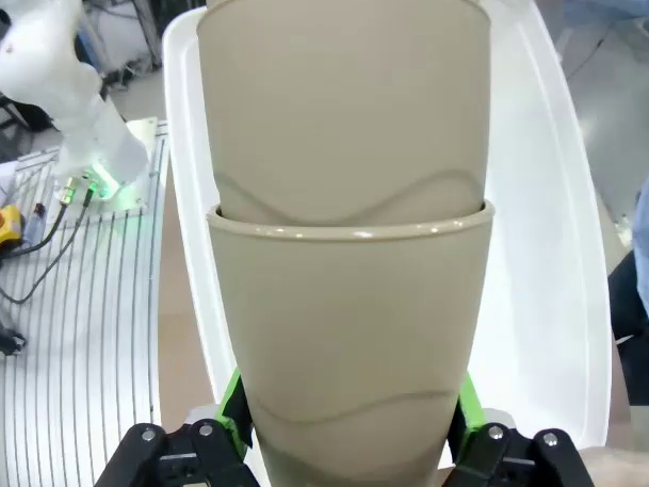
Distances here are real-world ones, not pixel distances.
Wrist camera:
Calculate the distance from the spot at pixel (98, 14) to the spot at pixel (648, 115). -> roughly 3.59 m
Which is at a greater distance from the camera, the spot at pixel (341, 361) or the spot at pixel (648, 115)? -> the spot at pixel (648, 115)
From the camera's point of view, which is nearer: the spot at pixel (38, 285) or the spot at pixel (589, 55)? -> the spot at pixel (38, 285)
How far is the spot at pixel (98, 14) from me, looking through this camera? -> roughly 1.58 m
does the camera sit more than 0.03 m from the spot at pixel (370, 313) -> yes
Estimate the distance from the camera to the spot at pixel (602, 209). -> roughly 1.57 m
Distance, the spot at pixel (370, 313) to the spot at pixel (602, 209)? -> roughly 2.05 m
